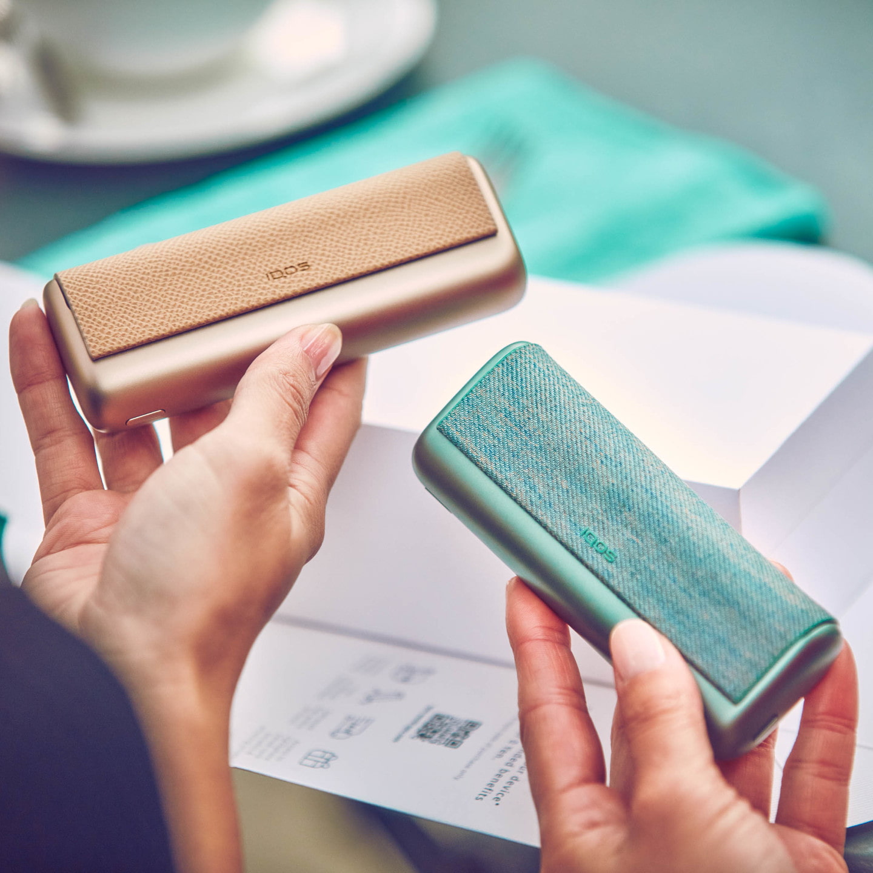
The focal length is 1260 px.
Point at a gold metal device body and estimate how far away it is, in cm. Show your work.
Position in the image: (253, 331)
Edges: (75, 388), (522, 262)
Span in the image = sqrt((522 - 75)^2 + (388 - 262)^2) = 464 px
Physical span ≈ 11.3 cm
Depth = focal length * physical span / span in the image = 1260 * 11.3 / 464 = 30.7 cm
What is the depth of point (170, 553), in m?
0.276
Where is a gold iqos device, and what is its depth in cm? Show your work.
Position in the image: (282, 285)
Edges: (62, 354), (505, 222)
Span in the image = sqrt((505 - 62)^2 + (354 - 222)^2) = 462 px
Physical span ≈ 11.3 cm
Depth = focal length * physical span / span in the image = 1260 * 11.3 / 462 = 30.8 cm
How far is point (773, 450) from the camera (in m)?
0.305
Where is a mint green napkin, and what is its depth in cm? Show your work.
Position in the image: (538, 168)
Edges: (25, 260), (807, 187)
Span in the image = sqrt((807 - 25)^2 + (260 - 187)^2) = 785 px
Physical span ≈ 31.1 cm
Depth = focal length * physical span / span in the image = 1260 * 31.1 / 785 = 49.9 cm
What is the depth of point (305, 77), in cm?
53.9
